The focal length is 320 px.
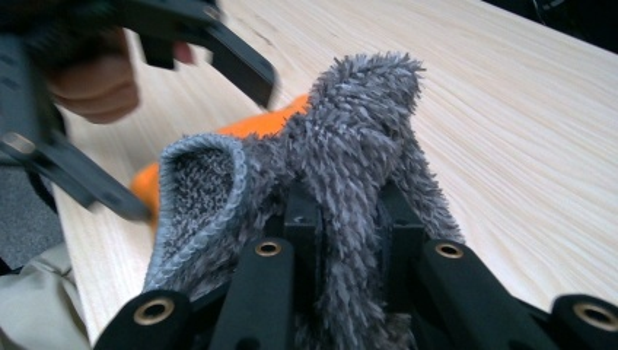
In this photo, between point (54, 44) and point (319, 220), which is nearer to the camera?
point (319, 220)

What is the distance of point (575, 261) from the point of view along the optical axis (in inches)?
8.55

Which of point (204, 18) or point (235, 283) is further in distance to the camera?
point (204, 18)

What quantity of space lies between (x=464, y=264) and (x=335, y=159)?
0.037 meters

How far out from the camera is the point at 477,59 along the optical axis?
381 millimetres

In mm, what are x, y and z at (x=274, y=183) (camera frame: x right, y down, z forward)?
(-10, 2, 90)

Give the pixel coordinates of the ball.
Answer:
(255, 124)

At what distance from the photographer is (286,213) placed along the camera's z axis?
74 mm

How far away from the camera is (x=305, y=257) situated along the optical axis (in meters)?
0.072

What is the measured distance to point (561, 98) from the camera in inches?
13.14

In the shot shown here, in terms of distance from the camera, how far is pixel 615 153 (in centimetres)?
28.2

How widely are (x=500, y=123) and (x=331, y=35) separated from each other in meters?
0.233

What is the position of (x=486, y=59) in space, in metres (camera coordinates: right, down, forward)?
(0.215, -0.140, 0.381)

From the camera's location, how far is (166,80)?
1.149 ft

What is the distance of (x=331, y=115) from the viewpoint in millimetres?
83

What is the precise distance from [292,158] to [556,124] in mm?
333

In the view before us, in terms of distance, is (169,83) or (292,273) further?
(169,83)

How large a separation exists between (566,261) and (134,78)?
0.301 meters
